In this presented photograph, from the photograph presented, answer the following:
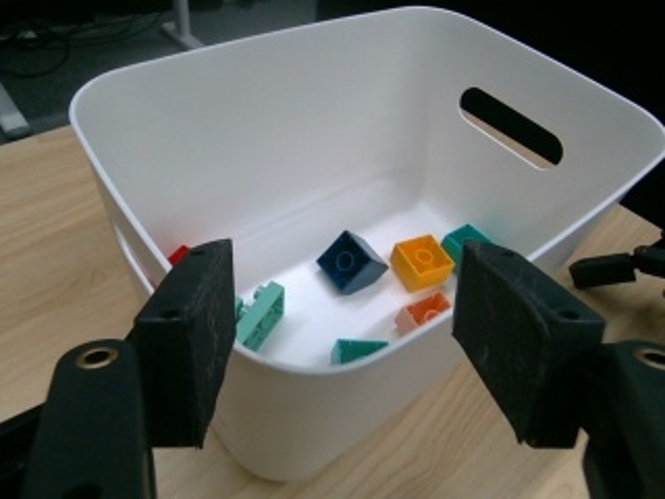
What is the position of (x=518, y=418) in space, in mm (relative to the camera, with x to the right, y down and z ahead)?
(31, 29, 78)

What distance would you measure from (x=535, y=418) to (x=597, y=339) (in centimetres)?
1.6

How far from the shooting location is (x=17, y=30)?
1.683 meters

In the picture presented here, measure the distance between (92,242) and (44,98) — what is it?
1.475 meters

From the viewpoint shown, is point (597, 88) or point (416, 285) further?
point (416, 285)

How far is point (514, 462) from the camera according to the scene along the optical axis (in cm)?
26.6

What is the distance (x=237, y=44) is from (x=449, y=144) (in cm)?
18.3

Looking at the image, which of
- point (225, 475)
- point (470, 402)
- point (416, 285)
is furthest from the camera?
point (416, 285)

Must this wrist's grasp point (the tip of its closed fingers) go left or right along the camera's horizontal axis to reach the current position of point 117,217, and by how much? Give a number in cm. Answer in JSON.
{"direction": "left", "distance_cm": 8.5}

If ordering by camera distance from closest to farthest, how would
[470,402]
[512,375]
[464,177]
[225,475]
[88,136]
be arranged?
[512,375], [88,136], [225,475], [470,402], [464,177]

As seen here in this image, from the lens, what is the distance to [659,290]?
14.88 inches

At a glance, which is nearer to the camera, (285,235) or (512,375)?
(512,375)

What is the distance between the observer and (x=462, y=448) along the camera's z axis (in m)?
0.267

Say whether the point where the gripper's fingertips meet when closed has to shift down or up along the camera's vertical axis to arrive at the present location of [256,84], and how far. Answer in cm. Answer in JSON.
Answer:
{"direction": "up", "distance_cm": 10.4}

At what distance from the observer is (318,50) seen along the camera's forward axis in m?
0.277

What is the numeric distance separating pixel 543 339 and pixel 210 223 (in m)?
0.264

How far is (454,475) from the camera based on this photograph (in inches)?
10.05

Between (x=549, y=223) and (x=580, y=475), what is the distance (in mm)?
153

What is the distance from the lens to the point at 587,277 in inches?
13.91

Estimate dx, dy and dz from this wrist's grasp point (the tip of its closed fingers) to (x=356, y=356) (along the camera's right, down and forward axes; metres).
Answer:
(0.011, 0.056, 0.152)

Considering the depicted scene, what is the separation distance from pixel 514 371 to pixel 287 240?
0.269m

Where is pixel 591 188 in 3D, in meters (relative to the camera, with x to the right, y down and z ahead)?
(0.156, -0.037, 0.282)

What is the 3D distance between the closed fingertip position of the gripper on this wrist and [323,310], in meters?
0.196

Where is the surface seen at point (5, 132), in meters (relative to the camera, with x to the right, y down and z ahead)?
(-0.981, -0.353, 1.271)

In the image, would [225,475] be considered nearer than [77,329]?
Yes

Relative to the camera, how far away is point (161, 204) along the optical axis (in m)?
0.265

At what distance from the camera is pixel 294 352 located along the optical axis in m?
0.282
